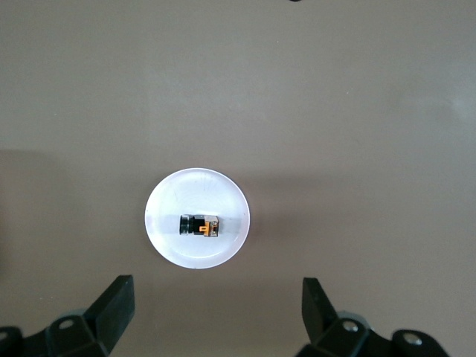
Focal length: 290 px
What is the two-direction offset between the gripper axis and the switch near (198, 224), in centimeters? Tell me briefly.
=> The gripper should go 5.6 centimeters left and 5.6 centimeters down.
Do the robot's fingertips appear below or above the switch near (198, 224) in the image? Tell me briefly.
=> The robot's fingertips appear below the switch near (198, 224) in the image.
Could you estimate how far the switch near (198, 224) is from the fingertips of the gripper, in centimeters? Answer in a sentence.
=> Measured at the fingertips, my distance to the switch near (198, 224) is 33.6 centimeters.
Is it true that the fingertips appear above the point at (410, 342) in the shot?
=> Yes.
